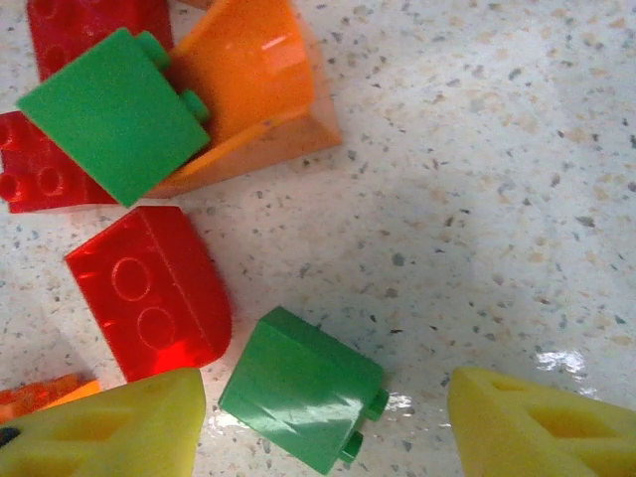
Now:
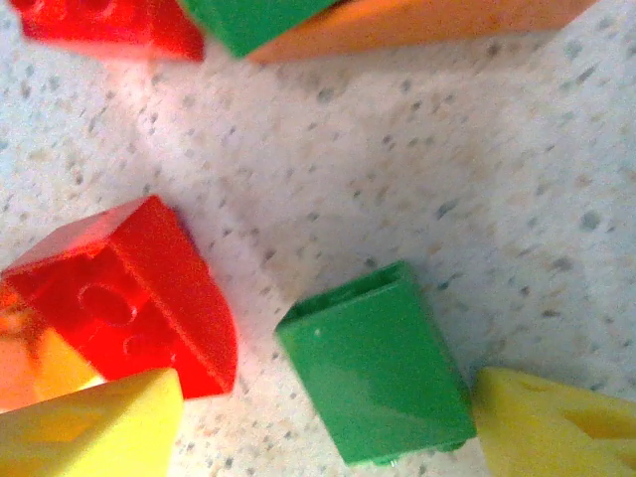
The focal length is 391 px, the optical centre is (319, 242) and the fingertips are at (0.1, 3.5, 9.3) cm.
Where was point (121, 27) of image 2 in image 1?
[67, 197]
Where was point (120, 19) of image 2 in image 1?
[66, 192]
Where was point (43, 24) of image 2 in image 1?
[21, 204]
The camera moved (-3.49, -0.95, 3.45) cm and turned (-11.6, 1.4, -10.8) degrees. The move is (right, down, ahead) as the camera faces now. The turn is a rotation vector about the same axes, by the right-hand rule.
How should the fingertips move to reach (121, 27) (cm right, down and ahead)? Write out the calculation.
In image 1: (67, 197)
Lens distortion: small
Without the rotation = (67, 197) rotated by (11.6, -1.4, 10.8) degrees = (60, 60)
Shift in x = 60 - 121 = -61 px
Pixels from centre = 60 - 319 = -259 px
Depth = (focal length * move right - pixels from centre * move ahead) / shift = (391 * (-3.49) - (-259) * 3.45) / (-61) = (-1364.59 - (-893.55)) / (-61) = -471.04 / (-61) = 7.7 cm
Right of the camera = (x - centre x) * depth / focal length = (121 - 319) * 7.7 / 391 = -3.9 cm
Down from the camera = (y - centre y) * depth / focal length = (27 - 242) * 7.7 / 391 = -4.2 cm
Offset = (right, down, depth) - fingertips = (-3.9, -4.2, 7.7) - (0.1, 3.5, 9.3) = (-4.0, -7.7, -1.6) cm
Is that point where the fingertips would close? no
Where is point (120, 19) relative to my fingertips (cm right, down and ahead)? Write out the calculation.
In image 1: (66, 192)
Lens distortion: small
Without the rotation = (66, 192) rotated by (11.6, -1.4, 10.8) degrees = (59, 55)
Shift in x = 59 - 120 = -61 px
Pixels from centre = 59 - 319 = -260 px
Depth = (focal length * move right - pixels from centre * move ahead) / shift = (391 * (-3.49) - (-260) * 3.45) / (-61) = (-1364.59 - (-897)) / (-61) = -467.59 / (-61) = 7.7 cm
Right of the camera = (x - centre x) * depth / focal length = (120 - 319) * 7.7 / 391 = -3.9 cm
Down from the camera = (y - centre y) * depth / focal length = (19 - 242) * 7.7 / 391 = -4.4 cm
Offset = (right, down, depth) - fingertips = (-3.9, -4.4, 7.7) - (0.1, 3.5, 9.3) = (-4.0, -7.9, -1.6) cm
Is that point where the fingertips would close? no
